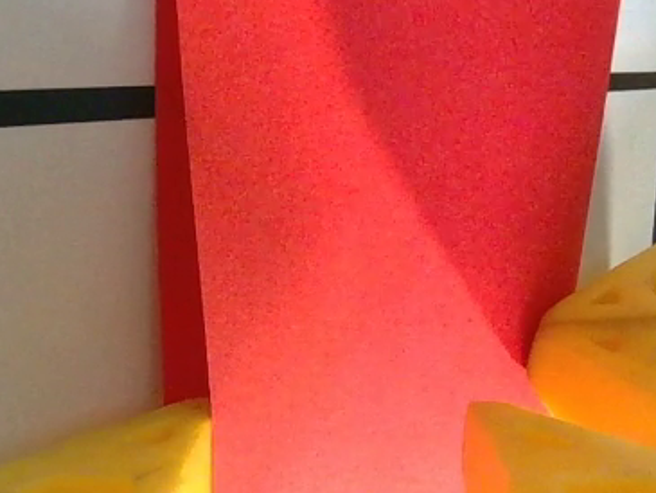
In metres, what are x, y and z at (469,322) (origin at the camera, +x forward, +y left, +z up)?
(0.134, -0.026, -0.014)

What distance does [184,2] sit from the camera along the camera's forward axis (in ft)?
0.279

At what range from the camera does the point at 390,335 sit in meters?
0.121

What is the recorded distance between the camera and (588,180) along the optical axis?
148mm

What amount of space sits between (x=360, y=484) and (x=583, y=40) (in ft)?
0.307

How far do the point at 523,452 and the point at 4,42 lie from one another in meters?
0.070

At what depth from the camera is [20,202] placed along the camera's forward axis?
79 millimetres

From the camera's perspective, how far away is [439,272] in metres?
0.126

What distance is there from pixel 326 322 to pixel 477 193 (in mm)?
38

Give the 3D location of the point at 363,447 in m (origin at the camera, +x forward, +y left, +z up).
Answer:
(0.122, -0.006, -0.033)

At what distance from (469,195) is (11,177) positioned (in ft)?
0.252

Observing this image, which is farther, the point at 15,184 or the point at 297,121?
the point at 297,121

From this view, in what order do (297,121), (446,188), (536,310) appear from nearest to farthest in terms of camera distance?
1. (297,121)
2. (446,188)
3. (536,310)

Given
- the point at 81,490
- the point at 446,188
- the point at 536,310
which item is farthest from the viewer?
the point at 536,310

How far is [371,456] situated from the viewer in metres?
0.124

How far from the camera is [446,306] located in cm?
12.9

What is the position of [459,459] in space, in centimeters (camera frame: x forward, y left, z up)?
(14.0, -2.5, -4.0)

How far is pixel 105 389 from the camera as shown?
0.091 m

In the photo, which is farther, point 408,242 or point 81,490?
point 408,242

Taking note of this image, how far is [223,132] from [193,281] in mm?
20

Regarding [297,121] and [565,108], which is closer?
[297,121]

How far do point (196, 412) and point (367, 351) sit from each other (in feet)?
0.124

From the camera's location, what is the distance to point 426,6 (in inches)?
4.34
